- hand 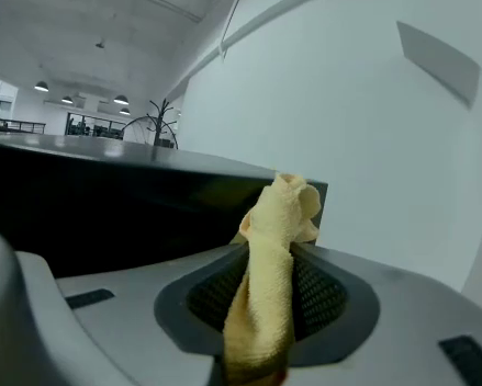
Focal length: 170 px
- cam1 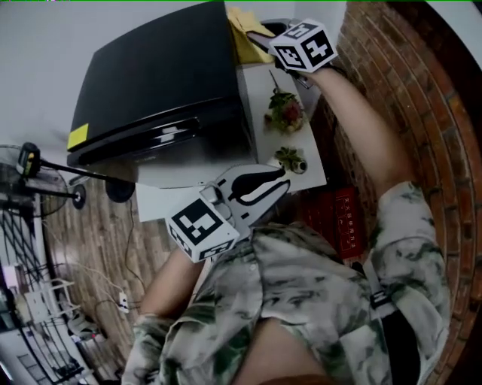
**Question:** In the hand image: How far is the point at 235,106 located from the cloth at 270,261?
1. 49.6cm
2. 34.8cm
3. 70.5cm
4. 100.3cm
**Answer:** 4

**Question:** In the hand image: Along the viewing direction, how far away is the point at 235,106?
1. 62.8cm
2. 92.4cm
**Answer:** 2

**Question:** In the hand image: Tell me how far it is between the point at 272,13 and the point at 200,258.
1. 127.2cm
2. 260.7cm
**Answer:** 1

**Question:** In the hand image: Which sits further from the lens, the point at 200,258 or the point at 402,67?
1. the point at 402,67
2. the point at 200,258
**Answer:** 1

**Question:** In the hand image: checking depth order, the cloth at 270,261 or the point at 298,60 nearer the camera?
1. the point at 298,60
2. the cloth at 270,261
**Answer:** 2

